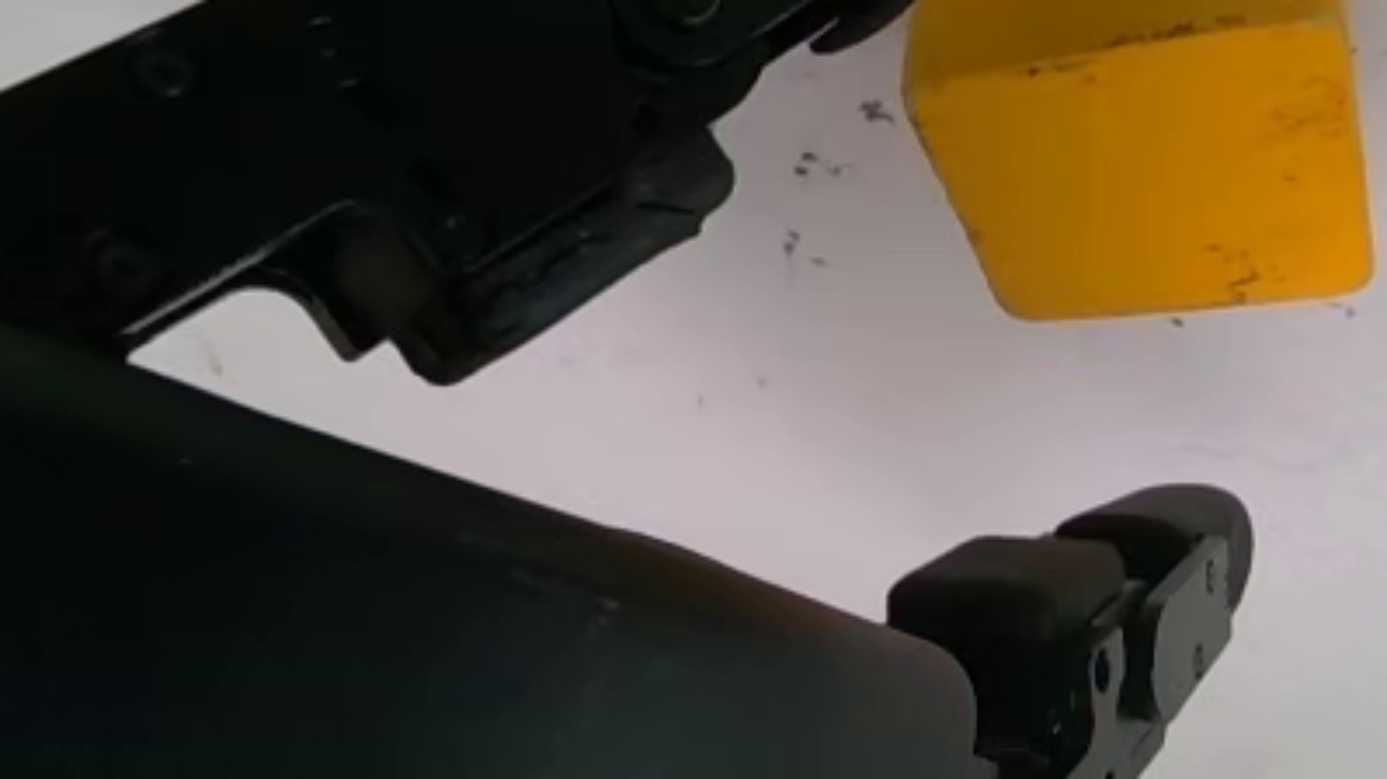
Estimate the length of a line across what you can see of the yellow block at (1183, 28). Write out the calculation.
True size ≈ 4.5 cm
Endpoints: (905, 58), (1344, 11)
Apparent size = √((1344 - 905)² + (58 - 11)²) = 442 px
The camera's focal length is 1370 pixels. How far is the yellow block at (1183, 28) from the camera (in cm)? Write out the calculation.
Depth = focal length · true size / apparent size = 1370 · 4.5 / 442 = 13.9 cm
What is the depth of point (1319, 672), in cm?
39.7
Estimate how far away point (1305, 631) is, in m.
0.37
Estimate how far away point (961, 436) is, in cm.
30.7
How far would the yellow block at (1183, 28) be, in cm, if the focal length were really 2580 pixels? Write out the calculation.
Depth = focal length · true size / apparent size = 2580 · 4.5 / 442 = 26.3 cm
